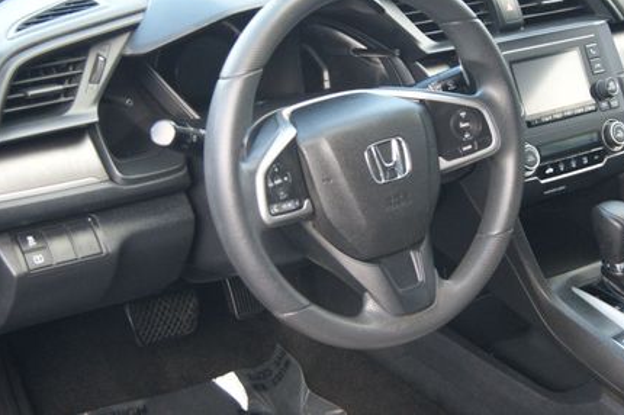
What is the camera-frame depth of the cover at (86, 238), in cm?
106.9
